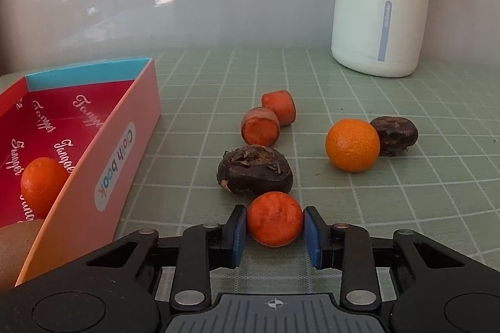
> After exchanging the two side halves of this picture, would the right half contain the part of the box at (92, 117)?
Yes
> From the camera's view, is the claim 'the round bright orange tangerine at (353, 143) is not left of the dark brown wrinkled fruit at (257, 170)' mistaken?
No
